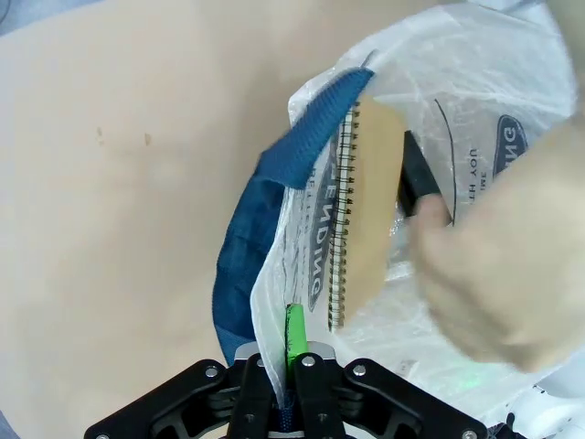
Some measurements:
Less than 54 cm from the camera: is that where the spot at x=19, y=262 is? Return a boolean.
true
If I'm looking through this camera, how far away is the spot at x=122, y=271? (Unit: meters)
Around 0.340 m.
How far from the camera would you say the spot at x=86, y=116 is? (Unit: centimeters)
The depth is 30.6 cm.
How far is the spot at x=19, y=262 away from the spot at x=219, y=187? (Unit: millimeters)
Approximately 274 mm.
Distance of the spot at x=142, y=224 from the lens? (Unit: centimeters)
It's roughly 33.9 cm from the lens.
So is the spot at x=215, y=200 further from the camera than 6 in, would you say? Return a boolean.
true
